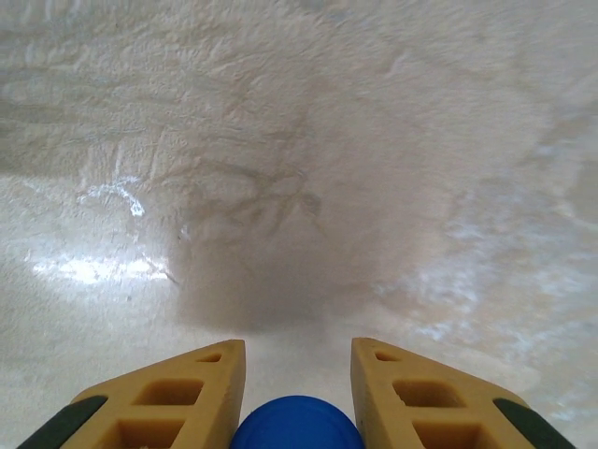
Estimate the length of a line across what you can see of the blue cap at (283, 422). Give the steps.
Actual size ≈ 2.3 cm
Edge pixels: (243, 422), (351, 422)
Size in the image = 351 - 243 = 108 px
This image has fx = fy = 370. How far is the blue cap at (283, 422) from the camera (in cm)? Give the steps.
Depth = focal length * actual size / size in the image = 370 * 2.3 / 108 = 7.9 cm
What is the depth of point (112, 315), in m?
0.095
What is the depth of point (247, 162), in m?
0.079
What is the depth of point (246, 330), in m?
0.101
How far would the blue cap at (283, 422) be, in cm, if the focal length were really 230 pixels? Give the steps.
Depth = focal length * actual size / size in the image = 230 * 2.3 / 108 = 4.9 cm
